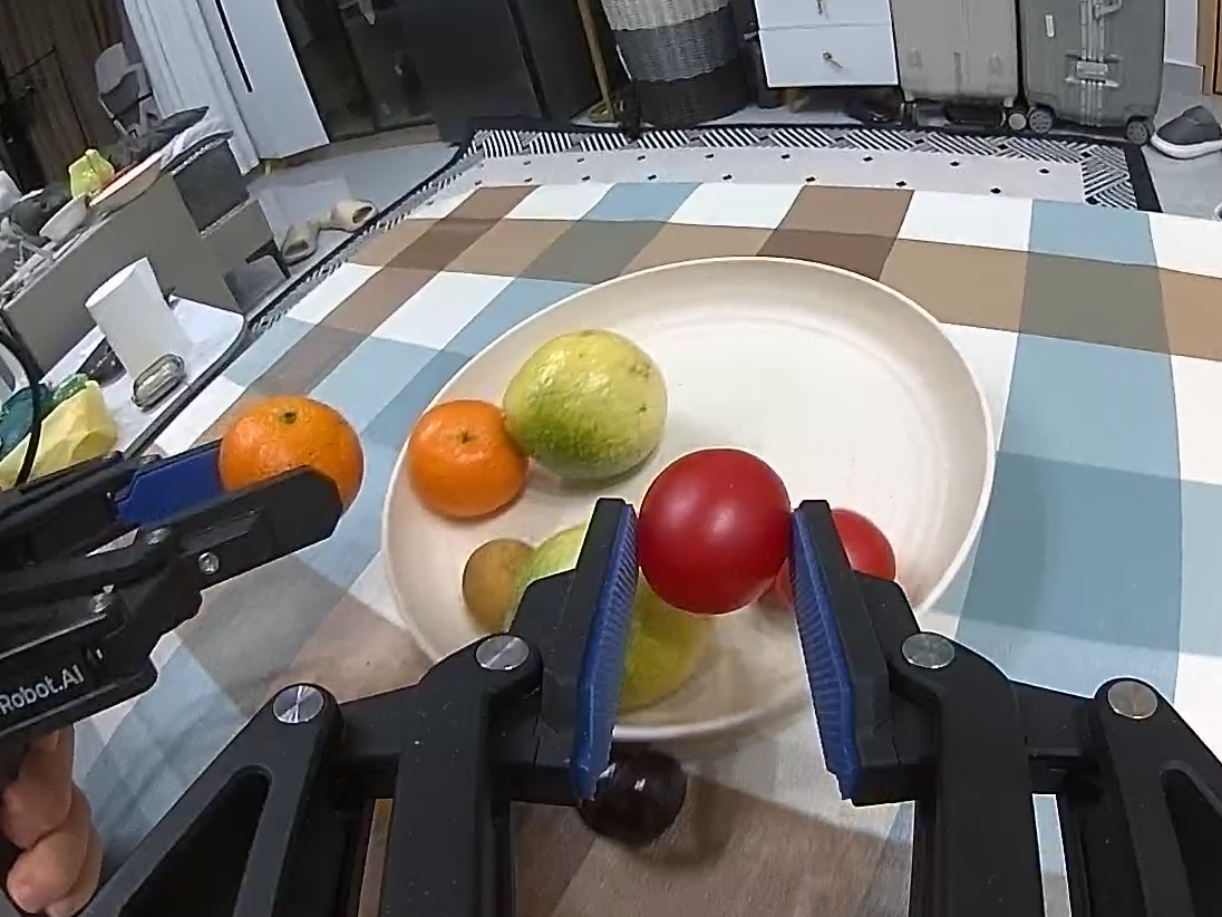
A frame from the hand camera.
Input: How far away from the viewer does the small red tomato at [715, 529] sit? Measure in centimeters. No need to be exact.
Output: 11 cm
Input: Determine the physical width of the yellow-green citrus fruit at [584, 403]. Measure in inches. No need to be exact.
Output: 2 in
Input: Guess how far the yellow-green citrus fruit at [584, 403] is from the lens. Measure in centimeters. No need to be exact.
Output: 20 cm
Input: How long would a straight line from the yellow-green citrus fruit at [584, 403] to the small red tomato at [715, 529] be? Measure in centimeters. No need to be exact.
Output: 10 cm
